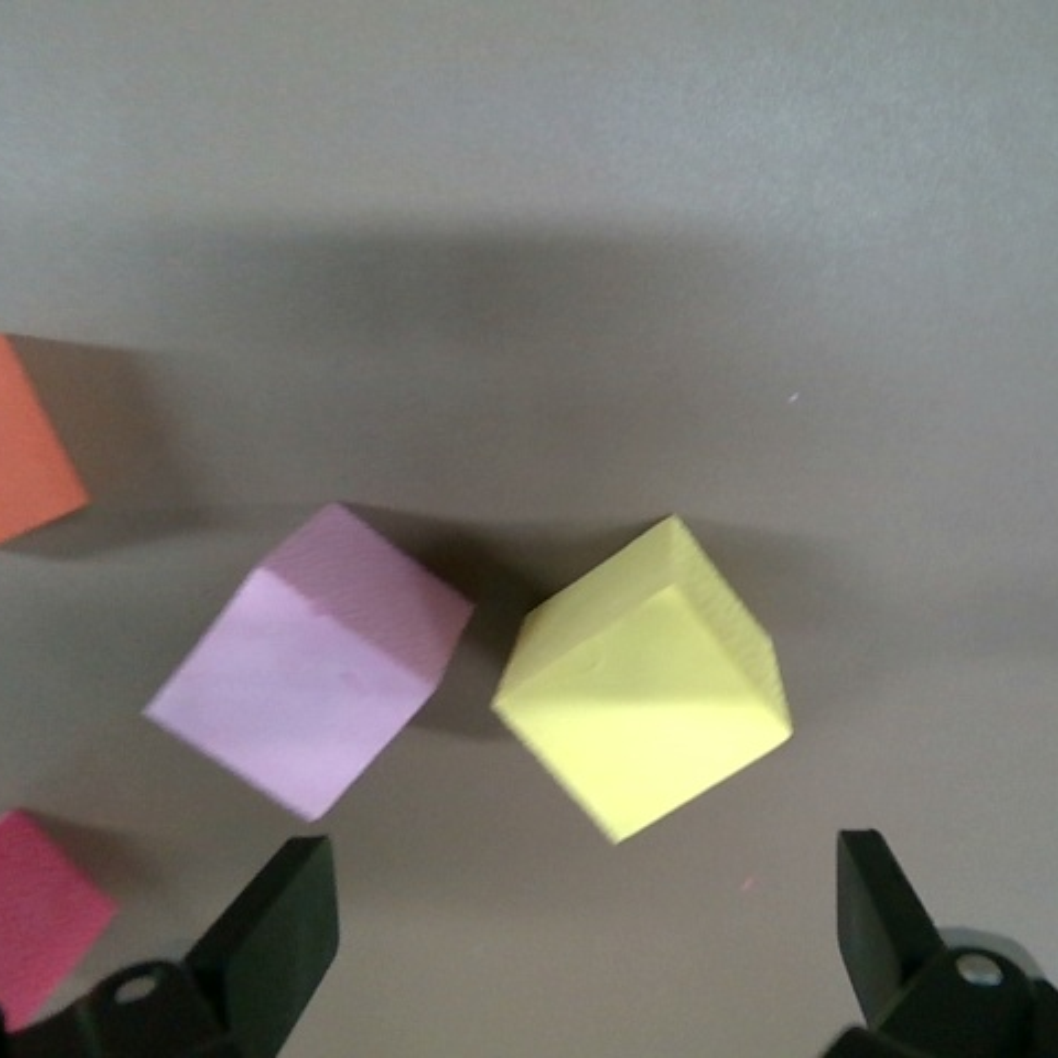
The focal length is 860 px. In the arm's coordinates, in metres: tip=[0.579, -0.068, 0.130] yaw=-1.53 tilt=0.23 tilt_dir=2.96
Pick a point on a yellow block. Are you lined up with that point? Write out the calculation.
Yellow block: pixel (642, 682)
Spot straight below the gripper: (615, 660)
Offset right in the image ≈ 0.007 m
Offset up in the image ≈ -0.006 m
Image right, in the arm's axes = (cos(yaw), sin(yaw)) = (cos(-1.53), sin(-1.53)) = (0.041, -0.999)
Image up, in the arm's axes = (-sin(yaw), cos(yaw)) = (0.999, 0.041)
Move = offset right × image right + offset up × image up = 0.007 × (0.041, -0.999) + (-0.006) × (0.999, 0.041) = (-0.006, -0.007) m
Goal = tip + move = (0.579, -0.068) + (-0.006, -0.007) = (0.573, -0.075) m
Length of the move = √((-0.006)² + (-0.007)²) = 0.009 m
Lined up (within 0.02 m)? 0.009 < 0.02, so yes
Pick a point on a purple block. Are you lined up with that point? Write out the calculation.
Purple block: pixel (338, 633)
Spot straight below the gripper: (615, 660)
Offset right in the image ≈ -0.078 m
Offset up in the image ≈ 0.006 m
Image right, in the arm's axes = (cos(yaw), sin(yaw)) = (cos(-1.53), sin(-1.53)) = (0.041, -0.999)
Image up, in the arm's axes = (-sin(yaw), cos(yaw)) = (0.999, 0.041)
Move = offset right × image right + offset up × image up = -0.078 × (0.041, -0.999) + 0.006 × (0.999, 0.041) = (0.003, 0.078) m
Goal = tip + move = (0.579, -0.068) + (0.003, 0.078) = (0.582, 0.010) m
Length of the move = √(0.003² + 0.078²) = 0.078 m
Lined up (within 0.02 m)? 0.078 ≥ 0.02, so no
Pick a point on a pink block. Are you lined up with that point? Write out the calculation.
Pink block: pixel (18, 915)
Spot straight below the gripper: (615, 660)
Offset right in the image ≈ -0.229 m
Offset up in the image ≈ -0.128 m
Image right, in the arm's axes = (cos(yaw), sin(yaw)) = (cos(-1.53), sin(-1.53)) = (0.041, -0.999)
Image up, in the arm's axes = (-sin(yaw), cos(yaw)) = (0.999, 0.041)
Move = offset right × image right + offset up × image up = -0.229 × (0.041, -0.999) + (-0.128) × (0.999, 0.041) = (-0.137, 0.224) m
Goal = tip + move = (0.579, -0.068) + (-0.137, 0.224) = (0.442, 0.156) m
Length of the move = √((-0.137)² + 0.224²) = 0.263 m
Lined up (within 0.02 m)? 0.263 ≥ 0.02, so no
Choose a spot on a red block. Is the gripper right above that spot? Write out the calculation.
Red block: pixel (5, 474)
Spot straight below the gripper: (615, 660)
Offset right in the image ≈ -0.189 m
Offset up in the image ≈ 0.043 m
Image right, in the arm's axes = (cos(yaw), sin(yaw)) = (cos(-1.53), sin(-1.53)) = (0.041, -0.999)
Image up, in the arm's axes = (-sin(yaw), cos(yaw)) = (0.999, 0.041)
Move = offset right × image right + offset up × image up = -0.189 × (0.041, -0.999) + 0.043 × (0.999, 0.041) = (0.035, 0.191) m
Goal = tip + move = (0.579, -0.068) + (0.035, 0.191) = (0.614, 0.123) m
Length of the move = √(0.035² + 0.191²) = 0.194 m
Lined up (within 0.02 m)? 0.194 ≥ 0.02, so no
